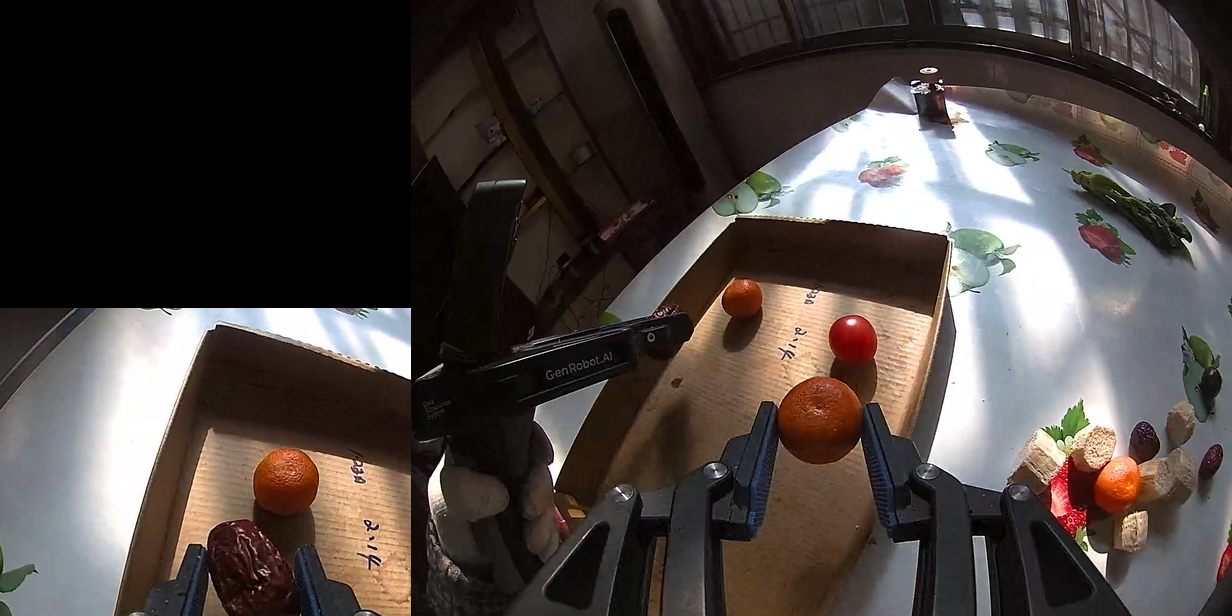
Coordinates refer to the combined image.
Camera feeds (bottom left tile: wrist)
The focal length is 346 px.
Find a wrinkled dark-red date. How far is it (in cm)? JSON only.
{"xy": [251, 586], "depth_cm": 9.6}
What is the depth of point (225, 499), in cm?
16.7
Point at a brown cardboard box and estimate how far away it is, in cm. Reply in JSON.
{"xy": [371, 558], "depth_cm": 16.7}
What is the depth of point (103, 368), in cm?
17.8
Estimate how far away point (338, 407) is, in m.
0.210
